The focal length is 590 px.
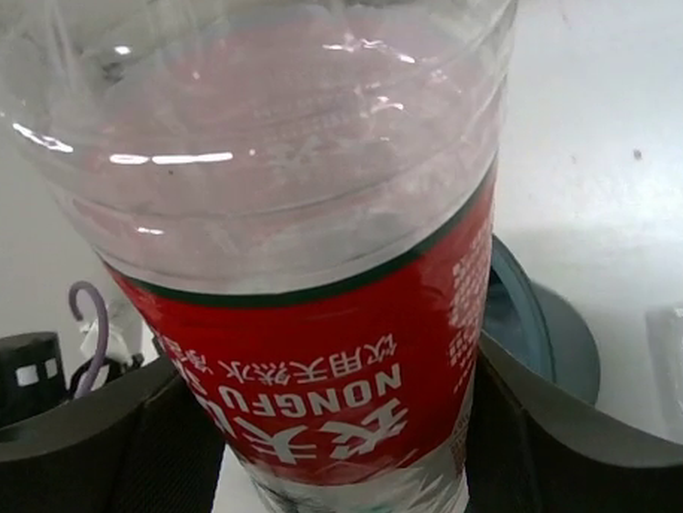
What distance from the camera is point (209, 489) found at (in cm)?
11.8

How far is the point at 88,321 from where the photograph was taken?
58.4cm

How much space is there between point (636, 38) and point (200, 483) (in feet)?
1.813

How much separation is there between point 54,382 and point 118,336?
9.2cm

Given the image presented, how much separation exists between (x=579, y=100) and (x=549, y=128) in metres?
0.037

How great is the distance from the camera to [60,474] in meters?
0.064

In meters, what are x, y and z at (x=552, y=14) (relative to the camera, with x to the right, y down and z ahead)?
(0.208, -0.239, 0.565)

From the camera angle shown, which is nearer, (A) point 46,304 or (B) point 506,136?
(B) point 506,136

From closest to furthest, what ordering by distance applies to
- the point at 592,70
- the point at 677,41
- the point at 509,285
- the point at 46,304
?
the point at 509,285 < the point at 677,41 < the point at 592,70 < the point at 46,304

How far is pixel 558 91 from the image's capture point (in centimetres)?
55.2

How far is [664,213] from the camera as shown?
0.483 meters

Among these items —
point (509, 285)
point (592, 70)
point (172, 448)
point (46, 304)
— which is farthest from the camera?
point (46, 304)

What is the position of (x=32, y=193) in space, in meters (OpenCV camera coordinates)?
(-0.433, -0.089, 0.837)

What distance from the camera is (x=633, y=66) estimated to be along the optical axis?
512mm

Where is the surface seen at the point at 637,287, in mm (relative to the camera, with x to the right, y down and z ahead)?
(256, 26, 489)

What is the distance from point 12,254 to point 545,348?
756 mm

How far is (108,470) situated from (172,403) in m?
0.023

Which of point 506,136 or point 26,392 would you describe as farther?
point 506,136

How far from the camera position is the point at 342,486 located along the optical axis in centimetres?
10.3

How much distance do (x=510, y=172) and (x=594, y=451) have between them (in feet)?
1.759

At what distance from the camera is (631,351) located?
0.486m

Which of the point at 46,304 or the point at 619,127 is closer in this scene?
the point at 619,127

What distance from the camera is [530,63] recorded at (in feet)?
1.880
